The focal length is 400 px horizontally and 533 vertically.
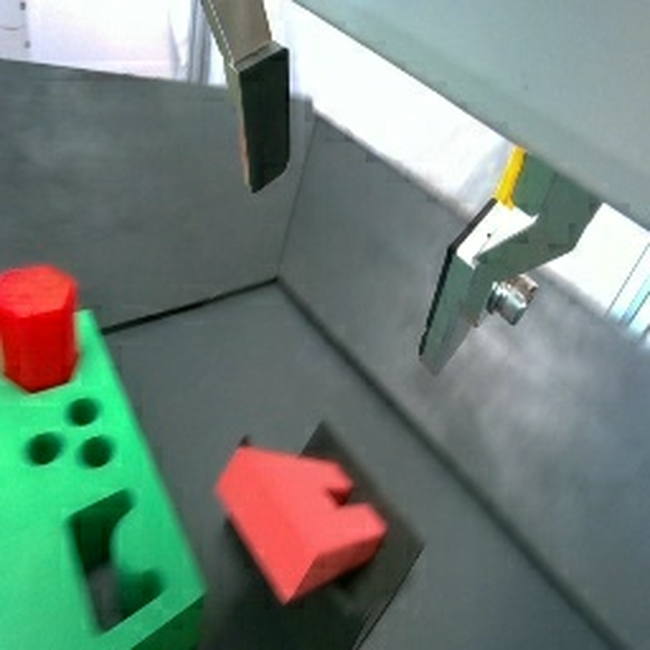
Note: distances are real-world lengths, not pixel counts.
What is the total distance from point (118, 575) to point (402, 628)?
0.208 meters

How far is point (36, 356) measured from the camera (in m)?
0.278

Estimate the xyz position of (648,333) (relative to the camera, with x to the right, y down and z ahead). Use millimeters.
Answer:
(378, 5, 449)

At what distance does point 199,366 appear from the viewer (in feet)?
1.396

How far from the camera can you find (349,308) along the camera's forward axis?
0.518m

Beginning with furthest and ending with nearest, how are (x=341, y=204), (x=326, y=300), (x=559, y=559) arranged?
(x=341, y=204), (x=326, y=300), (x=559, y=559)

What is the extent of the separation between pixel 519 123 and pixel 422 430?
1.336 ft

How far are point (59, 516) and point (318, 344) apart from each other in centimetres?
32.4

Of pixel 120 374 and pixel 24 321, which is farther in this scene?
pixel 120 374

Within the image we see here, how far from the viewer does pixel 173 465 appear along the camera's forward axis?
0.340 m

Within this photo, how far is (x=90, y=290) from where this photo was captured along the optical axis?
0.402 metres

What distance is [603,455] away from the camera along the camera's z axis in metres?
0.389

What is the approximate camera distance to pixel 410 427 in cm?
46.0

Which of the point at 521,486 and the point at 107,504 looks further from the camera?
the point at 521,486

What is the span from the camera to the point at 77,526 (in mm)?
248

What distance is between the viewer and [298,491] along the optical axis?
0.241 m

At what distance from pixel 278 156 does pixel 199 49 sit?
0.923 meters

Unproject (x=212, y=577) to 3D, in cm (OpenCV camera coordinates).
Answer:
(-7.7, 13.8, 29.0)

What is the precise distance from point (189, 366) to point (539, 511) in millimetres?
373

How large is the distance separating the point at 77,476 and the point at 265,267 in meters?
0.339

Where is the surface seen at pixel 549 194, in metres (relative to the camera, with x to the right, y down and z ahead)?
(0.051, -0.022, 0.086)

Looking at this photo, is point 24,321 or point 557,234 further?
point 24,321

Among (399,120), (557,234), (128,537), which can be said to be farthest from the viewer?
(399,120)
